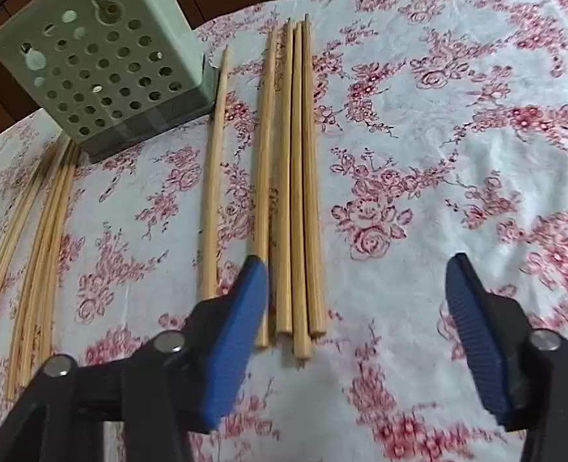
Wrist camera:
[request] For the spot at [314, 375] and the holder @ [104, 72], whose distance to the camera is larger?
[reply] the holder @ [104, 72]
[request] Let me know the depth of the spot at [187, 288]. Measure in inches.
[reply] 8.3 in
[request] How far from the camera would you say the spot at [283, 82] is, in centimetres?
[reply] 26.3 cm
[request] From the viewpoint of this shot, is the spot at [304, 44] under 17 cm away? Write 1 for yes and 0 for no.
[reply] 0
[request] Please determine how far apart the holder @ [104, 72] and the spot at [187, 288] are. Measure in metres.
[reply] 0.158 m
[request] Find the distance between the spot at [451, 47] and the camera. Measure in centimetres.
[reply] 23.2 cm
